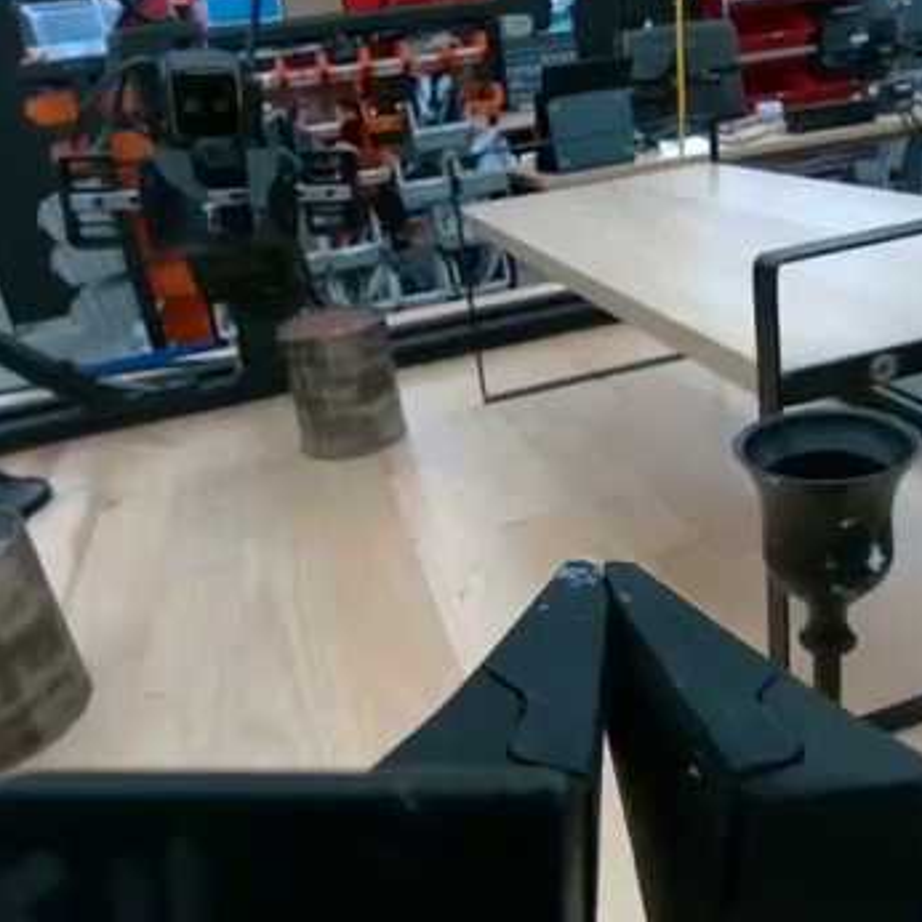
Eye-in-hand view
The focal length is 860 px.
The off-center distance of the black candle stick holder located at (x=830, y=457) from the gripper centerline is 2 inches right.
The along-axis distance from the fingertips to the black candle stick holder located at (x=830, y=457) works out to 2 inches.
